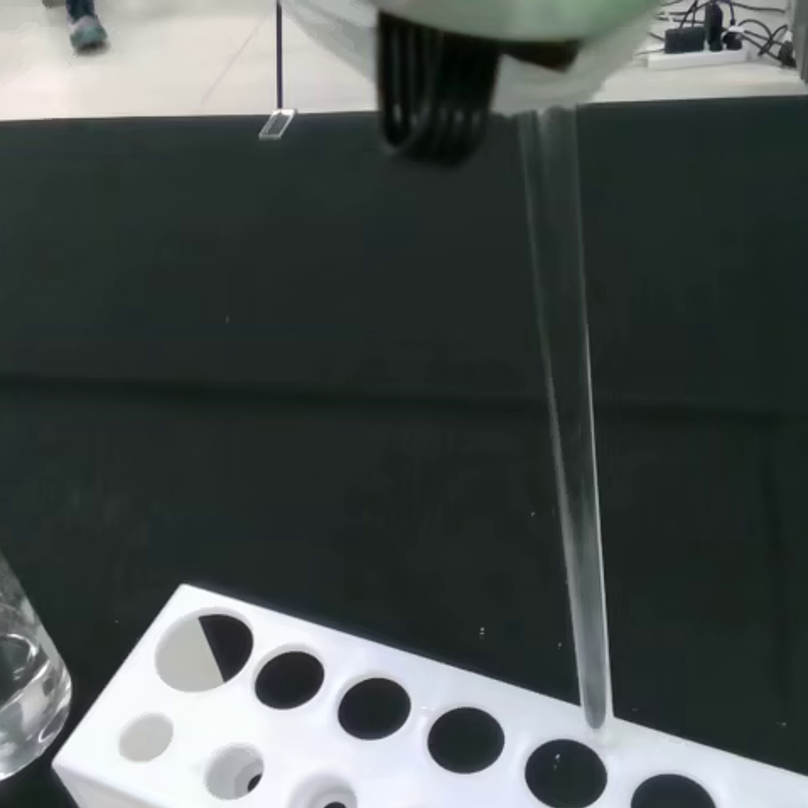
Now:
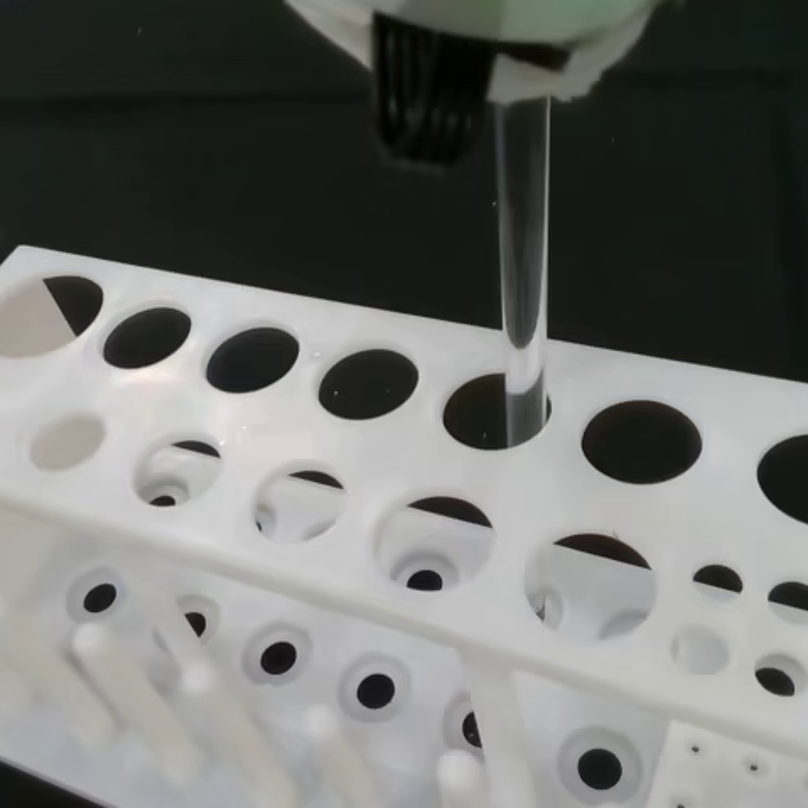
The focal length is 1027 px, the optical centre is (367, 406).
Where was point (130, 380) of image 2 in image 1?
[279, 719]
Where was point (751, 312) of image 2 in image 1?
[748, 637]
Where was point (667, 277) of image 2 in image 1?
[679, 598]
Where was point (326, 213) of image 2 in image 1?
[392, 511]
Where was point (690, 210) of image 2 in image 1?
[696, 536]
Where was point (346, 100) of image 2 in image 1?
[406, 404]
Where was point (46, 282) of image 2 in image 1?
[201, 618]
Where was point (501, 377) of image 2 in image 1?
[567, 740]
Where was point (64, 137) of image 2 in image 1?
[166, 419]
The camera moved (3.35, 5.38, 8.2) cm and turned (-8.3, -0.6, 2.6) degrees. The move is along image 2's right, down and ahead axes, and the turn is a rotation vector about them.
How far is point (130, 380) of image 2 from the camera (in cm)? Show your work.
In image 1: (279, 719)
Lens distortion: small
With the camera's turn undone = (279, 719) rotated by (8.3, 0.6, -2.6) degrees = (303, 565)
Disparity in y = 565 - 380 = 185 px
Pixels from centre = 565 - 406 = 159 px
Depth = (focal length × move down - pixels from centre × move ahead) / disparity = (1027 × 5.38 - 159 × 8.2) / 185 = (5525.26 - 1303.8) / 185 = 4221.46 / 185 = 22.8 cm
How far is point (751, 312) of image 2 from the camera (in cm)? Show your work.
In image 1: (748, 637)
Lens distortion: small
With the camera's turn undone = (748, 637) rotated by (8.3, 0.6, -2.6) degrees = (759, 468)
Disparity in y = 468 - 312 = 156 px
Pixels from centre = 468 - 406 = 62 px
Depth = (focal length × move down - pixels from centre × move ahead) / disparity = (1027 × 5.38 - 62 × 8.2) / 156 = (5525.26 - 508.4) / 156 = 5016.86 / 156 = 32.2 cm
